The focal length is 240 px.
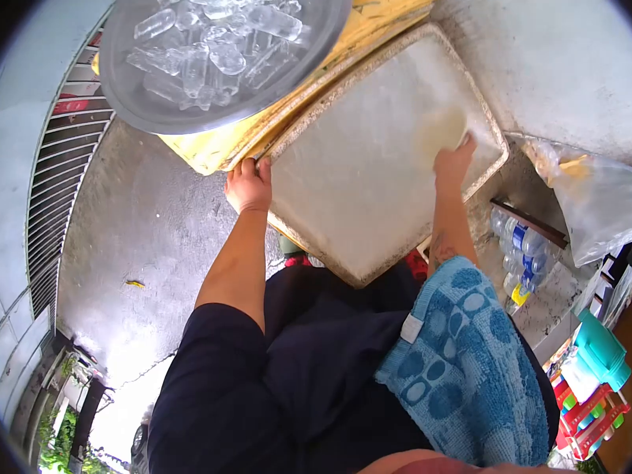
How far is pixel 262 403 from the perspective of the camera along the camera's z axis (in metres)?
0.16

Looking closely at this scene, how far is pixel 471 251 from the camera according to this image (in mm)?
338

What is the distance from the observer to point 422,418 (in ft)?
0.46

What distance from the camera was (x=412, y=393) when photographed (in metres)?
0.17

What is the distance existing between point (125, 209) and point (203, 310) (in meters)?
1.03

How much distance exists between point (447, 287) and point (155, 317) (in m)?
1.68

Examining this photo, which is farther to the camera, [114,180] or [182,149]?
[114,180]

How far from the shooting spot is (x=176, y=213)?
0.96 metres

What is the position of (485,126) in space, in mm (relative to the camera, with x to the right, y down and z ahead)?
(418, -280, 449)

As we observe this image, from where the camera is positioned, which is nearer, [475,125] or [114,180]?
[475,125]

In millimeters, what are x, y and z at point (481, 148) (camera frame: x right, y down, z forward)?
(422, -232, 489)

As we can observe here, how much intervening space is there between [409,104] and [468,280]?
1.903 ft

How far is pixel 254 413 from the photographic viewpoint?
150mm

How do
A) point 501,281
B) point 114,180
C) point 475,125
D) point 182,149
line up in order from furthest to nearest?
1. point 501,281
2. point 114,180
3. point 475,125
4. point 182,149

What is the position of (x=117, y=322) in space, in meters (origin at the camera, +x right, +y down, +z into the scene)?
(-1.549, 0.644, 1.305)

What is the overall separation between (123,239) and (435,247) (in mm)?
1316

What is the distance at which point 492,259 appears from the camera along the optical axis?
1125 millimetres

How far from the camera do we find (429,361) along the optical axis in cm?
17.8

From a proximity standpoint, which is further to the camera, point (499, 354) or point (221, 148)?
point (221, 148)

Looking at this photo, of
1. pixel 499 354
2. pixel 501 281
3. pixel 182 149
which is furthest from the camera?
pixel 501 281

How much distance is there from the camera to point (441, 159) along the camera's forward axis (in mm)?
370

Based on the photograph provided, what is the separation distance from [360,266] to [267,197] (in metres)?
0.32

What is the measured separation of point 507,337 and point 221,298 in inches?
11.70
